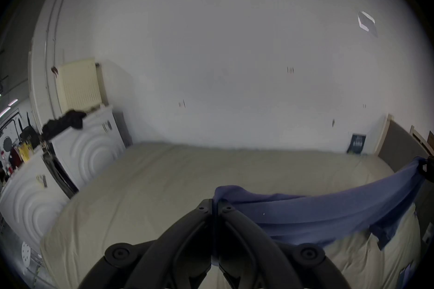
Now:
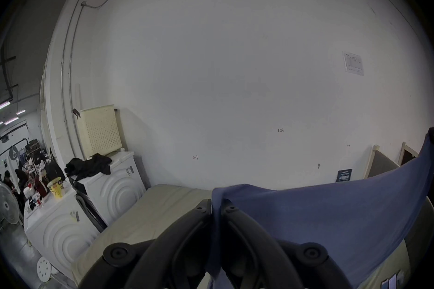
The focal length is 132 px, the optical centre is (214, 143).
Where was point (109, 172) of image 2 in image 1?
[80, 127]
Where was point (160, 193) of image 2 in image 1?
[139, 150]
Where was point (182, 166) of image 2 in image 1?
[165, 117]
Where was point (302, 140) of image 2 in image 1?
[313, 85]
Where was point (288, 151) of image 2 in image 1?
[298, 97]
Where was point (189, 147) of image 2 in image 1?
[174, 91]
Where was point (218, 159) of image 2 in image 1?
[209, 104]
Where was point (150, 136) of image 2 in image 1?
[131, 85]
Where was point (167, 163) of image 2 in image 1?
[149, 115]
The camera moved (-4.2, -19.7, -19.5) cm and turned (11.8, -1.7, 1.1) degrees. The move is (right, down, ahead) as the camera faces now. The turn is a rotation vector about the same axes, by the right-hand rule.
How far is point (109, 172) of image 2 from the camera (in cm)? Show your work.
In image 1: (80, 127)
Lens distortion: too large to triangulate
Estimated depth: about 79.2 cm
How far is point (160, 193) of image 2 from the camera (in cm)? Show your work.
In image 1: (139, 150)
Lens distortion: too large to triangulate
Estimated depth: about 101.8 cm
